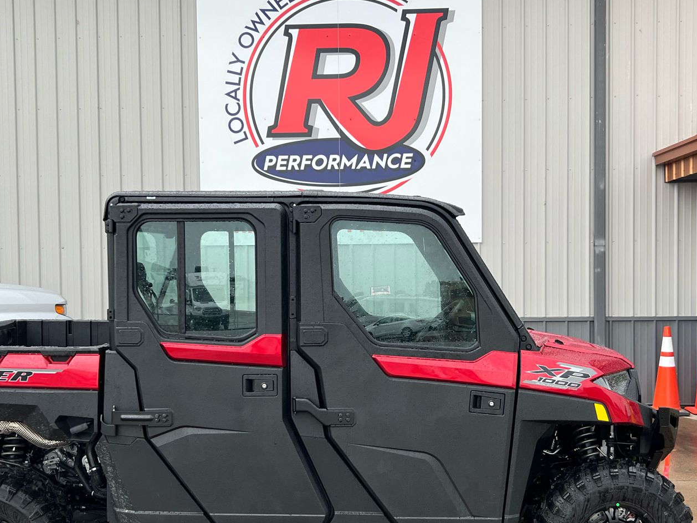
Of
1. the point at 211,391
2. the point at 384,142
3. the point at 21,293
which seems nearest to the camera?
the point at 211,391

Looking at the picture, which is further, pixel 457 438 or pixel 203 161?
pixel 203 161

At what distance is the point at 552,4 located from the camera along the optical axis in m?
8.79

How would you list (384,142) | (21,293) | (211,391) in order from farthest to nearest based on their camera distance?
(384,142) > (21,293) > (211,391)

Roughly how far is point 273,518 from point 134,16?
6980 mm

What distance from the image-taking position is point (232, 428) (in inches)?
142

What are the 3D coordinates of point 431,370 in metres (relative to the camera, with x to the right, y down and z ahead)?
(0.40, 0.52, 3.63)

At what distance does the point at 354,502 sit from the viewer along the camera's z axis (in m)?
3.66

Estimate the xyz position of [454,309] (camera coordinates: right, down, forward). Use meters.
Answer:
(0.51, 0.23, 3.69)

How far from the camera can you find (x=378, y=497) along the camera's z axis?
12.0 feet

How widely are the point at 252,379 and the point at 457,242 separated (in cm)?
119

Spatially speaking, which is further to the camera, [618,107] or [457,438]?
[618,107]

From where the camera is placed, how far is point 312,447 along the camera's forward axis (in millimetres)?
3637

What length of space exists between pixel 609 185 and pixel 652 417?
17.4ft

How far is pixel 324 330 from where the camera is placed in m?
3.61

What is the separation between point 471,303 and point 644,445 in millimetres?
1319

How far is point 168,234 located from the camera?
363 centimetres

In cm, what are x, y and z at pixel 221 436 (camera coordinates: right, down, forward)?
(-61, 84, 361)

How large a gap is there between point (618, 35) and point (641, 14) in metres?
0.35

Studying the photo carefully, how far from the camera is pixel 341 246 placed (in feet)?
12.1

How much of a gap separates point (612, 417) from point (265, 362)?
5.66 ft

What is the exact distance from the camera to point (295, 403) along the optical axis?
3.60m
